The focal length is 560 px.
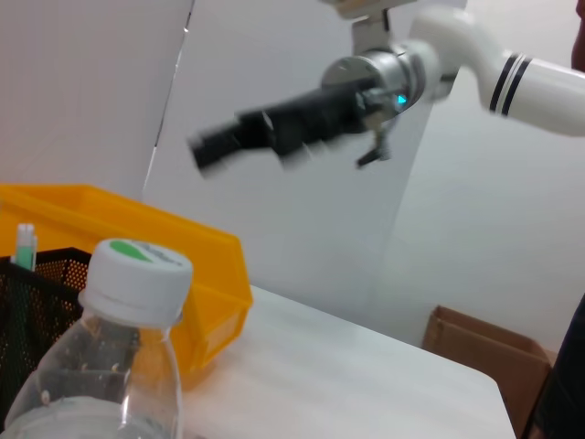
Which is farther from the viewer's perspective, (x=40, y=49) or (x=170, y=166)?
(x=170, y=166)

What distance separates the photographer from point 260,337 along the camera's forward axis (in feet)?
2.126

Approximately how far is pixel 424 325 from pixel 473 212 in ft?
1.893

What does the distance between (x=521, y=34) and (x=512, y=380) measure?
4.593 ft

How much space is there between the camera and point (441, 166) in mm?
2550

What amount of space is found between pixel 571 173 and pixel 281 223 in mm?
2022

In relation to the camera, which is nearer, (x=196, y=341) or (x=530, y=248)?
(x=196, y=341)

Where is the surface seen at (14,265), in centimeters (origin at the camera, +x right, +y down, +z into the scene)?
(-16.2, 2.6, 33.6)

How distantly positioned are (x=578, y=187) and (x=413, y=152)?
1.955 metres

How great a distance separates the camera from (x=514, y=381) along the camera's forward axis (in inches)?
90.62

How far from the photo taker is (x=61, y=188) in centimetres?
55.8

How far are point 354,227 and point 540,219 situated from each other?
6.373ft

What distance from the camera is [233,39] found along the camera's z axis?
0.858m

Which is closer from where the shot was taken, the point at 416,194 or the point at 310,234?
the point at 310,234

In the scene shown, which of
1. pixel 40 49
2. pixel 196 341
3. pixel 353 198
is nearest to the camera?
pixel 196 341

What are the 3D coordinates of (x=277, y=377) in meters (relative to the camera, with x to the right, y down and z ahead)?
(-0.009, 0.154, 0.554)

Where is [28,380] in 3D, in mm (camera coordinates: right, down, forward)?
(-80, 50, 175)

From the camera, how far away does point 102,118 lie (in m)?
0.733

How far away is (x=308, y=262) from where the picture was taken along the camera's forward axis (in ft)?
2.853

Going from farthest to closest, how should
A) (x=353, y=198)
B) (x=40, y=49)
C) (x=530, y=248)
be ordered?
(x=530, y=248), (x=353, y=198), (x=40, y=49)

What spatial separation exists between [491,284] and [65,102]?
2305mm

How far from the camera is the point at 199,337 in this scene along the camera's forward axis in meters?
0.442

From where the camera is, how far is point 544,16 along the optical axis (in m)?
2.222
